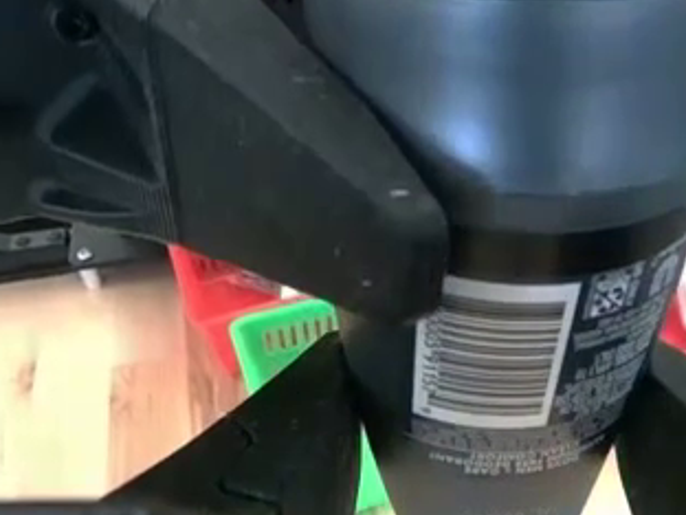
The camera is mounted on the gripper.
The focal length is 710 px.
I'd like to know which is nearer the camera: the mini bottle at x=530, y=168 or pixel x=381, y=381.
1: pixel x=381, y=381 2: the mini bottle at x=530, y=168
2
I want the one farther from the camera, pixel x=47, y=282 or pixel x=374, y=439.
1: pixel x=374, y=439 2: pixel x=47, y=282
2
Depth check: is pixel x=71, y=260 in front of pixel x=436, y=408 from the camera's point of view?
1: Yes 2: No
2
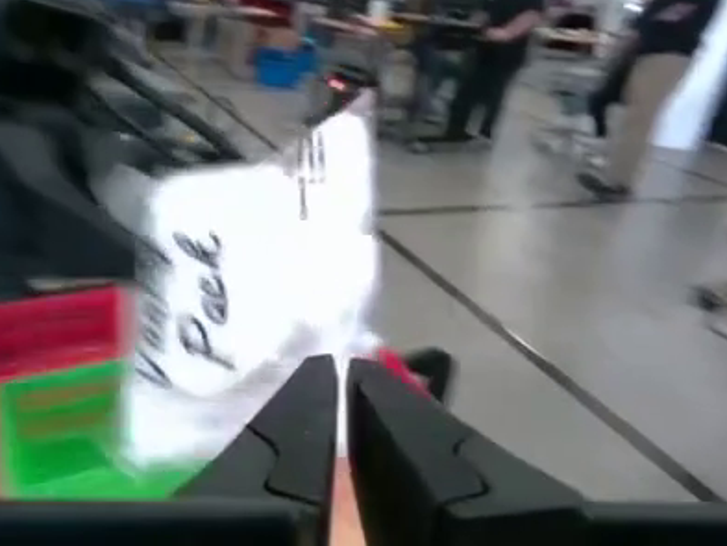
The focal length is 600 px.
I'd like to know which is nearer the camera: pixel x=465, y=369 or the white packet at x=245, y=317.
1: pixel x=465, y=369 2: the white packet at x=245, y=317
2
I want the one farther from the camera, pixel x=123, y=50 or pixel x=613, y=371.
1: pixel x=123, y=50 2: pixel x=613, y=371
2
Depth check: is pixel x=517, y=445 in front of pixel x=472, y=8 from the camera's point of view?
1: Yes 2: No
1
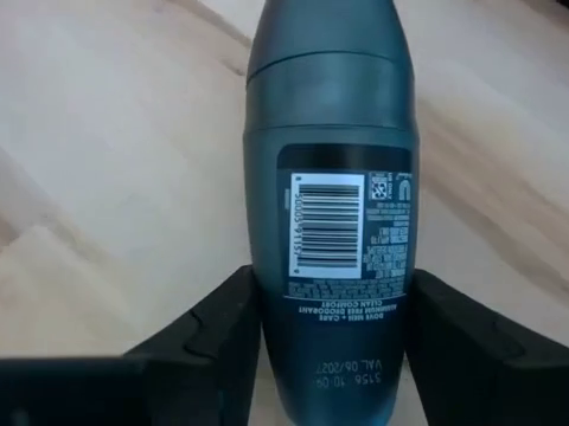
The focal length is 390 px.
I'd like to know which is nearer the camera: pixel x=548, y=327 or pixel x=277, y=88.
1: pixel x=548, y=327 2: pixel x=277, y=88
2
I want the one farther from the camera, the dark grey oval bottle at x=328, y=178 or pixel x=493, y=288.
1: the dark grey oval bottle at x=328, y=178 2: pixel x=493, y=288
2
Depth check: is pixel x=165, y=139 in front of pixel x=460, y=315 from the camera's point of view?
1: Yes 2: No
2
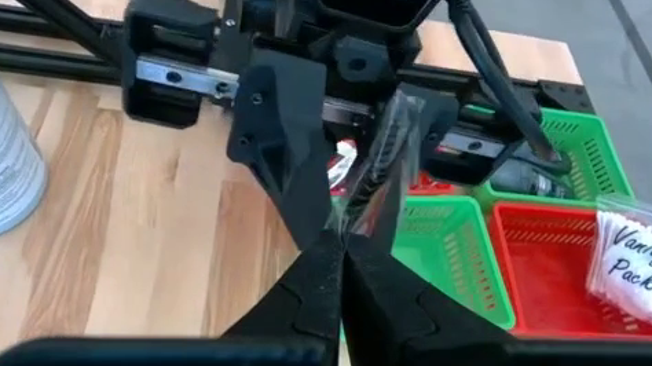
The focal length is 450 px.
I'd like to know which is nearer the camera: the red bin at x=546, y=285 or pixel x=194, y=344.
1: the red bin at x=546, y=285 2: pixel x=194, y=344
2
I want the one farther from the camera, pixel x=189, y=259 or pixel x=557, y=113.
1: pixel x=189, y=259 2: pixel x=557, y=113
2
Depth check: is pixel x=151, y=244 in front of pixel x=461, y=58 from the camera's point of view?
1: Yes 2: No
1
